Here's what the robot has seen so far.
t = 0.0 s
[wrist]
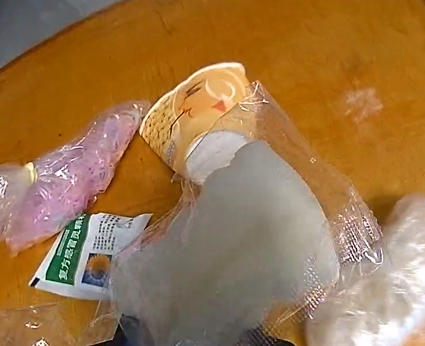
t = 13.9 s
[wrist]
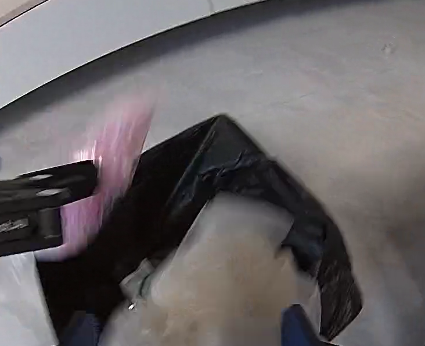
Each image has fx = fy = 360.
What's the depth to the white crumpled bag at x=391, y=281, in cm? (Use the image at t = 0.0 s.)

Approx. 14.9 cm

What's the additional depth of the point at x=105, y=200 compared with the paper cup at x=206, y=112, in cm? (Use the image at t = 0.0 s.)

Approx. 4.0 cm

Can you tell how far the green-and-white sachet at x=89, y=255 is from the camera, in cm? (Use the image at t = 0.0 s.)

Approx. 23.6 cm

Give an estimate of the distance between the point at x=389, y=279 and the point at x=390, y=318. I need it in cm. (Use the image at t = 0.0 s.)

Approx. 1.9 cm

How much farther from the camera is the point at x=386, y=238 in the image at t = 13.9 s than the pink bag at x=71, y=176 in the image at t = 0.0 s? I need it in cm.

33.7 cm

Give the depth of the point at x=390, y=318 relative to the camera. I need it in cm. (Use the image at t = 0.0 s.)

Approx. 14.7 cm

